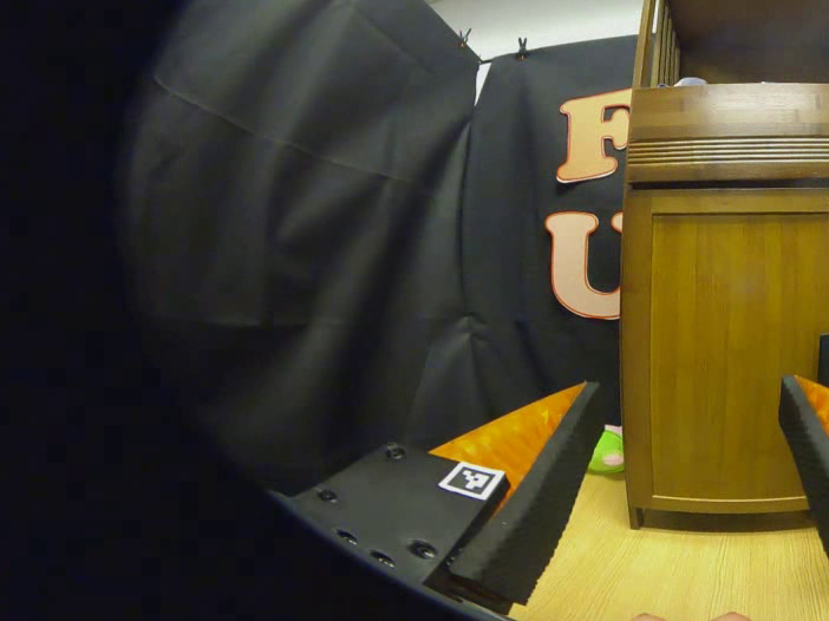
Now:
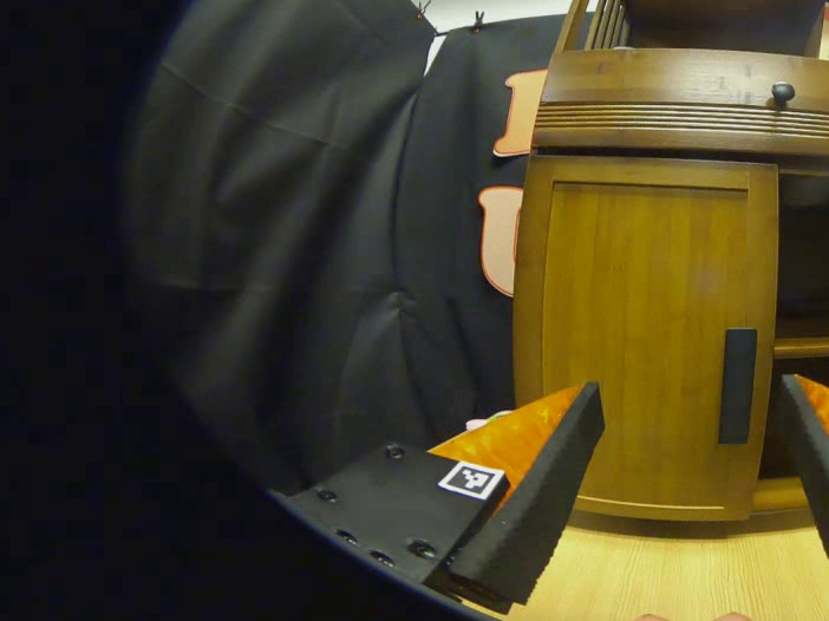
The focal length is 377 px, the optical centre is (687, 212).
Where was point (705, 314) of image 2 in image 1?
[798, 324]
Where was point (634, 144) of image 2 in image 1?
[724, 176]
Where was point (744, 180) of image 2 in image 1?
[824, 203]
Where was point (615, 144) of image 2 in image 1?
[707, 177]
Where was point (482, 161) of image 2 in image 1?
[545, 187]
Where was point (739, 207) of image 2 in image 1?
[822, 228]
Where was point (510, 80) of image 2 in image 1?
[565, 107]
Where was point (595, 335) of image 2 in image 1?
[701, 350]
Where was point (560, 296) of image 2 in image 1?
[666, 318]
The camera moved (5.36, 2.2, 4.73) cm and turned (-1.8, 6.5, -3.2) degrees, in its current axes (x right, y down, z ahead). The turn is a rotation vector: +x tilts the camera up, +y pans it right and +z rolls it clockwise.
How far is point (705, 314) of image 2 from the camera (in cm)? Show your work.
Match in image 1: (798, 324)
Lens distortion: too large to triangulate
Depth ≈ 36.5 cm
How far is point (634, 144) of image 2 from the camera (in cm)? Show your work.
Match in image 1: (724, 176)
Lens distortion: too large to triangulate
Depth ≈ 39.5 cm
